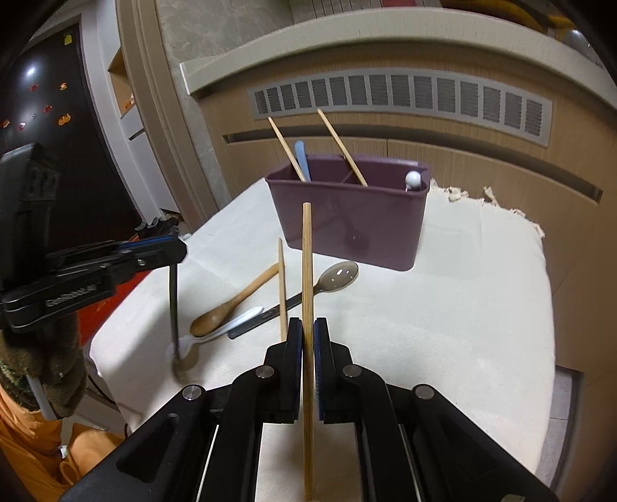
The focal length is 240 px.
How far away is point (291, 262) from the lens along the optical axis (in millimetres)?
313

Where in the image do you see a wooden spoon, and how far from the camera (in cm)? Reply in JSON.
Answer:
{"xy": [235, 304], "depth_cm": 27.3}

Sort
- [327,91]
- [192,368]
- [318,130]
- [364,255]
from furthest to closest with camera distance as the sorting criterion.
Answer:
[318,130] → [327,91] → [364,255] → [192,368]

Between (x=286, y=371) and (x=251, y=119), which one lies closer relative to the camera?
(x=286, y=371)

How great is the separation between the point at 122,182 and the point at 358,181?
1943mm

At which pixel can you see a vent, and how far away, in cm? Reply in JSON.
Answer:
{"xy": [401, 96], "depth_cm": 29.0}

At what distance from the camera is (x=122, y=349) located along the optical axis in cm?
24.5

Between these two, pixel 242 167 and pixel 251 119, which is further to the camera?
pixel 242 167

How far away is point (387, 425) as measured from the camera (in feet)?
0.158

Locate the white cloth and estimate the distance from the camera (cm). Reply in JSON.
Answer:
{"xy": [443, 309], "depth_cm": 21.8}

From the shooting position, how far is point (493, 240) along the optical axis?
0.871ft

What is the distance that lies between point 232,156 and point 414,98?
495mm

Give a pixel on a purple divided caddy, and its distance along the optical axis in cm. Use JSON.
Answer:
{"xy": [355, 224], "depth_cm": 25.2}

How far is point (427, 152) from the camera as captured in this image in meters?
0.335

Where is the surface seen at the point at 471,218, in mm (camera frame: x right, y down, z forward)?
(259, -68, 304)

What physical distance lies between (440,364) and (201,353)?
9.69 inches

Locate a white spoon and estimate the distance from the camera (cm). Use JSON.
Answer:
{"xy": [228, 328], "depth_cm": 25.1}

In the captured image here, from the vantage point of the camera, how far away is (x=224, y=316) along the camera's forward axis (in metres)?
0.262

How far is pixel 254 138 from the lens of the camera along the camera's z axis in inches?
20.81

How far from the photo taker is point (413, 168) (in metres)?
0.246

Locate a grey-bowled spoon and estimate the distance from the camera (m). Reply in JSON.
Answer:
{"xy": [335, 276], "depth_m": 0.270}

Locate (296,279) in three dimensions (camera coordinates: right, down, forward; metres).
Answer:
(-0.013, 0.022, 0.289)

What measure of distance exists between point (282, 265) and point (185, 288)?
0.485 ft
